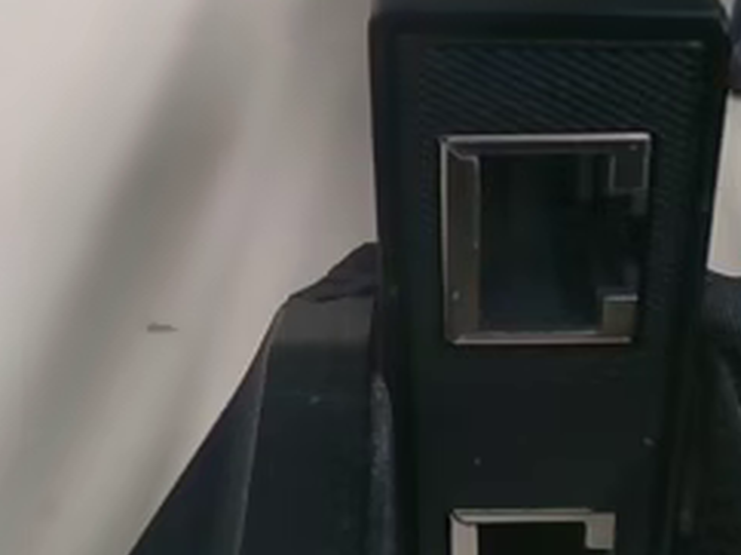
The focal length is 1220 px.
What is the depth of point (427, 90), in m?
0.072
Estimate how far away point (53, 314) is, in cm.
22.7
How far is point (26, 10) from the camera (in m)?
0.283
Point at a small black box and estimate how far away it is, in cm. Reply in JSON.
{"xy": [546, 19], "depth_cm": 7.0}
